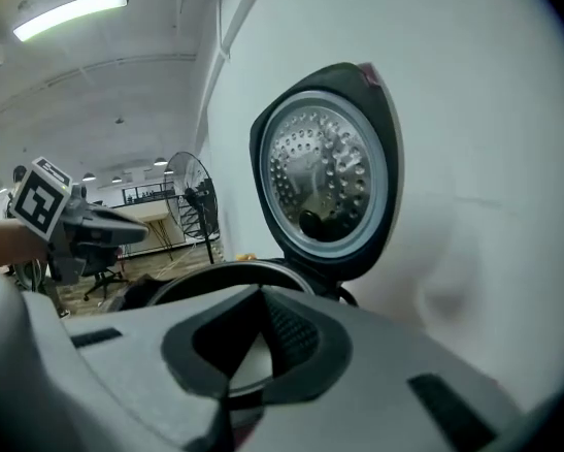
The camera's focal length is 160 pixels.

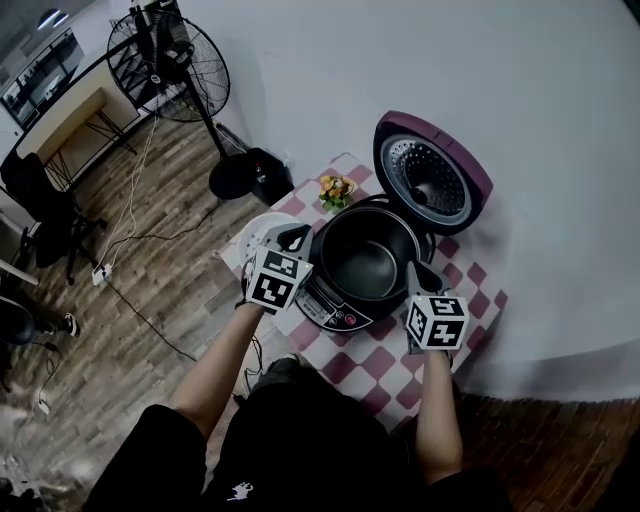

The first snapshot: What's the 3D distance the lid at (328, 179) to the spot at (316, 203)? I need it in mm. 44 mm or so.
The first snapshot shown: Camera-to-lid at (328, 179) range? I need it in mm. Approximately 188 mm.
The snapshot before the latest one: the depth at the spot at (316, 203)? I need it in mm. The camera is 222 mm from the spot at (316, 203).
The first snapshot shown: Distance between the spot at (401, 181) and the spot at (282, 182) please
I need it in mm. roughly 188 mm
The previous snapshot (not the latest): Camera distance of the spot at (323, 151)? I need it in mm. 176 mm or so.
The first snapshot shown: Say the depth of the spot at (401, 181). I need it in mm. I'd estimate 115 mm.
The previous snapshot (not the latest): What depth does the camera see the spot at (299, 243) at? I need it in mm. Around 273 mm.
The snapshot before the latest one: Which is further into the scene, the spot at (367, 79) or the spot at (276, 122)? Farther: the spot at (276, 122)
